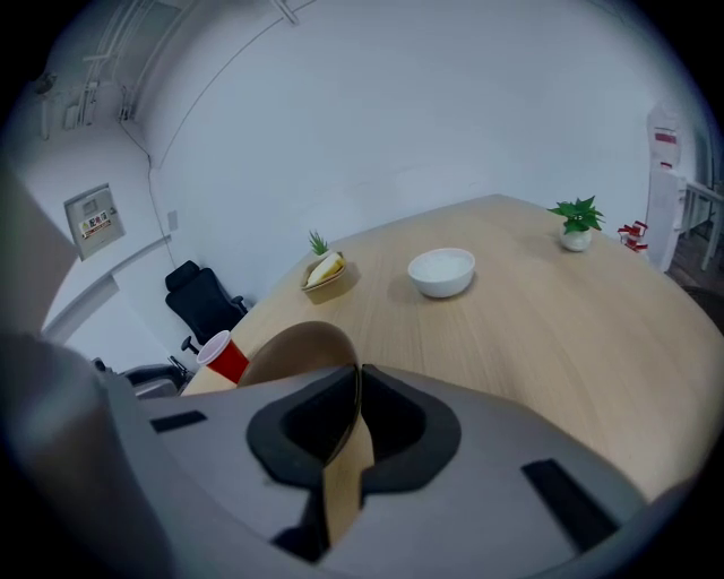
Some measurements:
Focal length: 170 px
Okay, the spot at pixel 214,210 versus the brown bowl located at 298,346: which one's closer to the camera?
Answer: Weighing the spot at pixel 214,210 against the brown bowl located at 298,346 for camera distance, the nearer is the brown bowl located at 298,346.
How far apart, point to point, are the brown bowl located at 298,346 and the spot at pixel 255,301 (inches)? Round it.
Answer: The direct distance between the brown bowl located at 298,346 and the spot at pixel 255,301 works out to 61in.
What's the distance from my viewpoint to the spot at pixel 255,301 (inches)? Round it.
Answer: Looking through the camera, the spot at pixel 255,301 is about 55in away.
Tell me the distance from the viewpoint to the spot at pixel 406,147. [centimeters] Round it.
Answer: In camera coordinates, the spot at pixel 406,147 has a depth of 63cm.
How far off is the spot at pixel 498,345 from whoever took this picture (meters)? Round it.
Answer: From the viewpoint of this photo, the spot at pixel 498,345 is 0.15m away.
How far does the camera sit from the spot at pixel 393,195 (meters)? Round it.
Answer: The spot at pixel 393,195 is at a depth of 0.76m.
